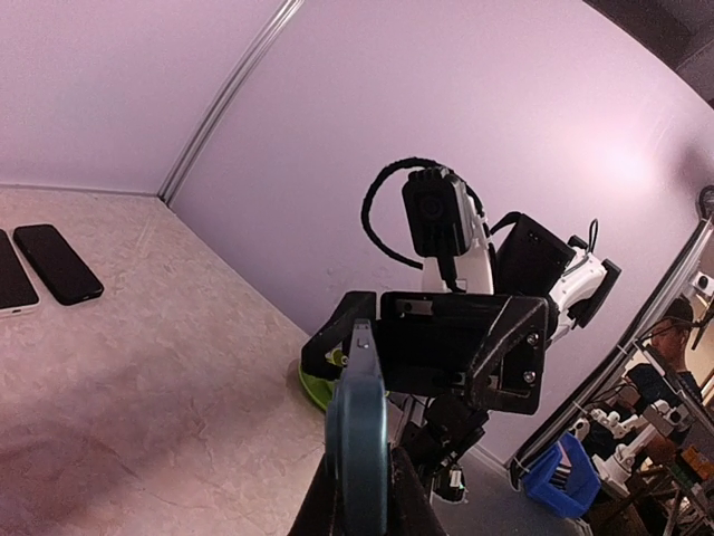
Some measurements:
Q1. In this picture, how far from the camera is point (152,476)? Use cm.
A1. 29 cm

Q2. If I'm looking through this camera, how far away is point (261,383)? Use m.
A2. 0.53 m

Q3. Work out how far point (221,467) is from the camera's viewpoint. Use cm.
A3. 35 cm

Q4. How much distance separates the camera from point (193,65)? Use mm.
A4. 687 mm

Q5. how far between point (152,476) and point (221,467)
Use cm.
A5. 8 cm

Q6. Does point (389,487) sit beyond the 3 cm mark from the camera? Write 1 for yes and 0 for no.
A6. 1

